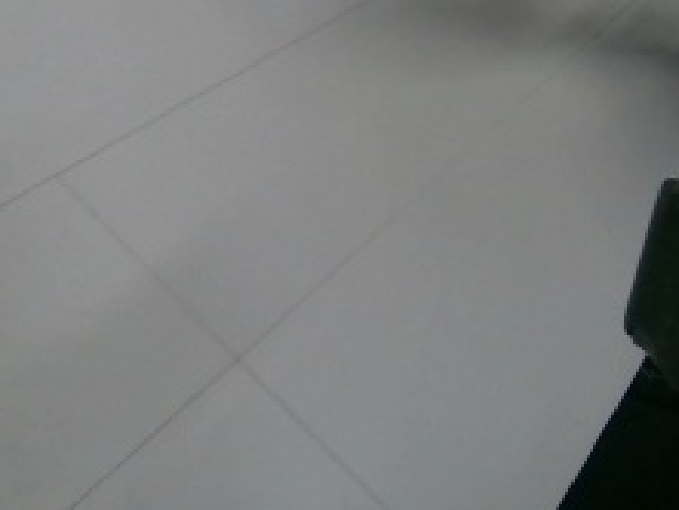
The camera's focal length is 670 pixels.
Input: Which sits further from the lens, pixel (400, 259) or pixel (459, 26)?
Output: Pixel (459, 26) is deeper.
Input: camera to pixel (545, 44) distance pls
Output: Somewhere near 37.9cm.
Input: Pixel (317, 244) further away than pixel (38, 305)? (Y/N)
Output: Y
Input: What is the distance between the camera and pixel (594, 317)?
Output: Approximately 28.3cm.
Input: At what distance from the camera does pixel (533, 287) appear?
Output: Roughly 28.0cm from the viewpoint.
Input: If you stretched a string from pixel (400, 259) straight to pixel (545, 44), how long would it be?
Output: Roughly 18.6cm in a straight line.
